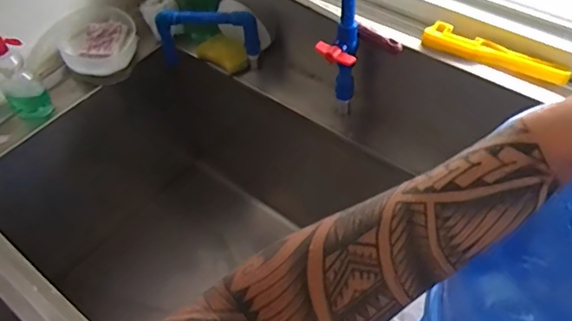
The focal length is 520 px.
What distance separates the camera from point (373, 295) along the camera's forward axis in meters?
0.311

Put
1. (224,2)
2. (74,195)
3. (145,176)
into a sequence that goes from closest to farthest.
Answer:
(224,2) → (74,195) → (145,176)

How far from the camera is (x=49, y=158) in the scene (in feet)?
3.073

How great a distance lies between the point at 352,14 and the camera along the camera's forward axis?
729mm

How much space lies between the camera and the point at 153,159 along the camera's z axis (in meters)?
1.139

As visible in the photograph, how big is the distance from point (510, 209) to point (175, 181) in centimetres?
98.7

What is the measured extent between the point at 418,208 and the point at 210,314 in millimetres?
139

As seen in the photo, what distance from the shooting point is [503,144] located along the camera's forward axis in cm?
28.9

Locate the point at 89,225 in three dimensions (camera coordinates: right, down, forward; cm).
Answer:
(-41.2, 13.6, 109.6)

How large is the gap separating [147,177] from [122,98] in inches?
8.91

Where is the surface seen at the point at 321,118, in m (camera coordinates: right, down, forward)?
(0.058, -0.069, 0.870)

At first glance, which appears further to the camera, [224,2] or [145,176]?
[145,176]

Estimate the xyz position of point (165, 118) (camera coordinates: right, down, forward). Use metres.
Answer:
(-0.254, -0.089, 1.094)

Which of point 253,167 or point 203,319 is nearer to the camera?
point 203,319

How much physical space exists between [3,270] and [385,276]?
0.611 meters

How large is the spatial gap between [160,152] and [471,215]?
3.040ft

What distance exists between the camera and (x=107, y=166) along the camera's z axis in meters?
1.065

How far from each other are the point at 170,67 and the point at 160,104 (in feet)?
0.312

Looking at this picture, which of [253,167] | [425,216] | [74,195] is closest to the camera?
[425,216]

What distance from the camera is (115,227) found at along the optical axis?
1.144m

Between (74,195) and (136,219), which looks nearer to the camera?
(74,195)

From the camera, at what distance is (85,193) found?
1.055 metres

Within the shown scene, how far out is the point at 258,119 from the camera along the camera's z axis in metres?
1.214
